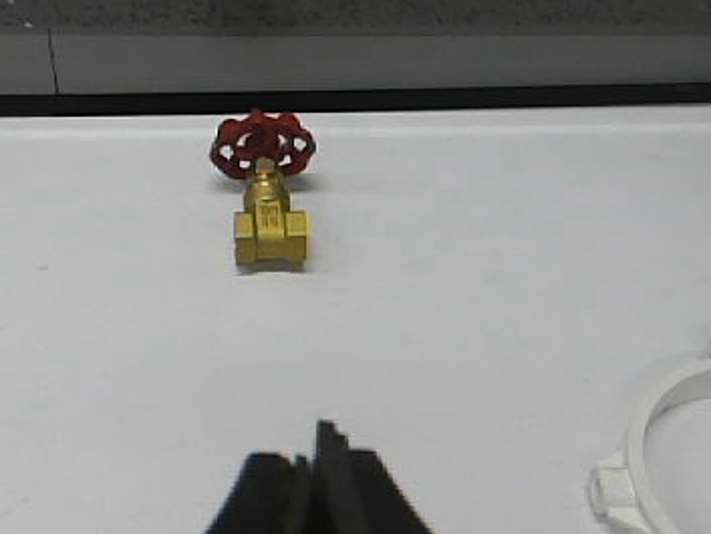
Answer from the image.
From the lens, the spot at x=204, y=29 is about 0.52 m away.
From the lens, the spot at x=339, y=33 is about 0.53 m away.
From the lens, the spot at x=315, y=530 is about 0.11 m away.
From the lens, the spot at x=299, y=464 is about 0.12 m away.
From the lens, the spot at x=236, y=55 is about 0.54 m away.
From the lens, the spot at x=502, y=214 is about 0.51 m away.
